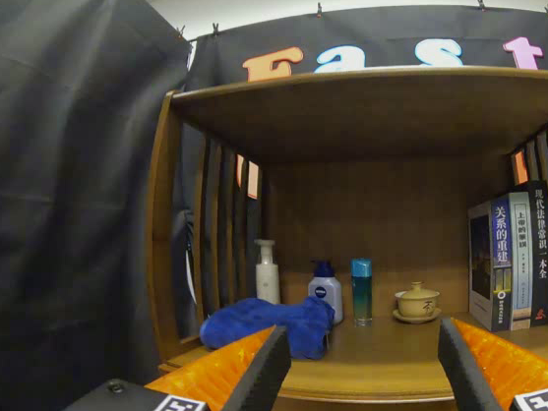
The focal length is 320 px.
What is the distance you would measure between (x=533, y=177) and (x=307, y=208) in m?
0.480

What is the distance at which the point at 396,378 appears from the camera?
302mm

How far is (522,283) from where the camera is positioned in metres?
0.377

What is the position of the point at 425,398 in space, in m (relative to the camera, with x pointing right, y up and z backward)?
(0.137, -0.234, -0.248)

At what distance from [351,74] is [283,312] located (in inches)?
15.26

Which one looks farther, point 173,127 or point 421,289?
point 421,289

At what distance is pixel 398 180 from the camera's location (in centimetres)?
64.8

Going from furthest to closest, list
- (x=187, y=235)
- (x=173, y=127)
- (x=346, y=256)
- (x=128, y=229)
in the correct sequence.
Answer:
(x=187, y=235)
(x=128, y=229)
(x=346, y=256)
(x=173, y=127)

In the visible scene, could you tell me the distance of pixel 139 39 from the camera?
1.235 meters

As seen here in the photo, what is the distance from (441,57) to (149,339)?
178.3 cm

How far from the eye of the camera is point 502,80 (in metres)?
0.286

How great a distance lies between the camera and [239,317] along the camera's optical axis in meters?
0.436

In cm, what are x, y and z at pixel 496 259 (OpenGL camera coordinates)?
(33.5, -10.0, -40.4)

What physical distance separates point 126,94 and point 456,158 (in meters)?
1.242

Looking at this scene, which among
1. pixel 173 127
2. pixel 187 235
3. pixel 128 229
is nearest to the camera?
pixel 173 127

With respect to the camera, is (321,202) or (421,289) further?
(321,202)

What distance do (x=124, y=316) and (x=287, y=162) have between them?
84.5 cm

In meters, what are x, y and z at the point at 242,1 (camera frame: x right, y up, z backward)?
(-0.368, 1.724, -1.963)

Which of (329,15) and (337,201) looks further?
(329,15)

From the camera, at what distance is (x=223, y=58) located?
1.586 meters

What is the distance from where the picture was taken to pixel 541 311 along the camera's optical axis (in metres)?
0.356

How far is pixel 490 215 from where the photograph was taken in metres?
0.423

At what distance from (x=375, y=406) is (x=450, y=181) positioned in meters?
0.532
